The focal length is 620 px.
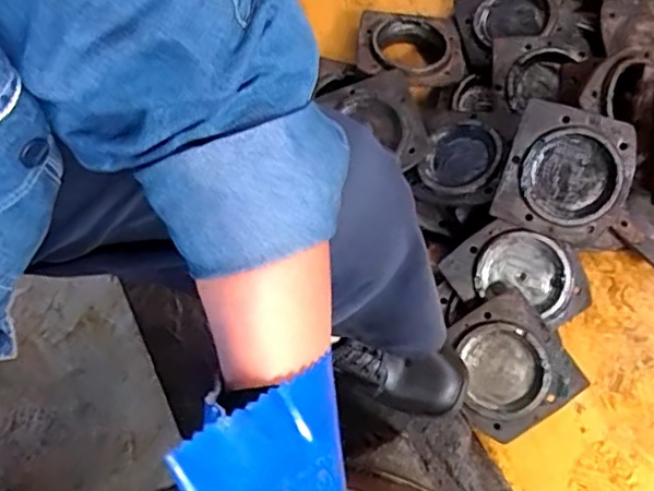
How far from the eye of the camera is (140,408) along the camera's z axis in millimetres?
854

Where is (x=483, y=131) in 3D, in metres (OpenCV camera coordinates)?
(0.231, -0.169, 0.916)

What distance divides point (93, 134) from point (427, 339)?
38.7cm

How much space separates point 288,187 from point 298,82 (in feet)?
0.206

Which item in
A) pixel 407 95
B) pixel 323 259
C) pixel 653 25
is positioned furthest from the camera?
pixel 653 25

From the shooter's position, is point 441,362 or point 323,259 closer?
point 323,259

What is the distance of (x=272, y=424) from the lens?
11.15 inches

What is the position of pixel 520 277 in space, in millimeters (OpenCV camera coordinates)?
(259, 43, 831)

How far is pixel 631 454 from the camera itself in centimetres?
79.4

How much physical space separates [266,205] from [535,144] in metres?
0.603

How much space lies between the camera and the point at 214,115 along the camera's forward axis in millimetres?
299

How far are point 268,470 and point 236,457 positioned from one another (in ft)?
0.060

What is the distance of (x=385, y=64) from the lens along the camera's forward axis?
0.992 meters

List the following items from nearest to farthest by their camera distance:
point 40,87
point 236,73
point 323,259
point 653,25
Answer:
point 40,87
point 236,73
point 323,259
point 653,25

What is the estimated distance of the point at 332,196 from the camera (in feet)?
1.083

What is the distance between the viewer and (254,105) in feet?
1.021

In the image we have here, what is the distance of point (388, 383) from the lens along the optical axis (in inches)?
30.21

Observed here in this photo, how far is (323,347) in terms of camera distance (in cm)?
32.1

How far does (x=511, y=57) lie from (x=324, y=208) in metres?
0.793

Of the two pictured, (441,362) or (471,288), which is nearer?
(441,362)

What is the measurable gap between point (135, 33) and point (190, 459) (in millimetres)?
176

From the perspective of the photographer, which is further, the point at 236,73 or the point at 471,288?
the point at 471,288

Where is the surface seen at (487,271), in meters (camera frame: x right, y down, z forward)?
(0.214, 0.034, 0.829)
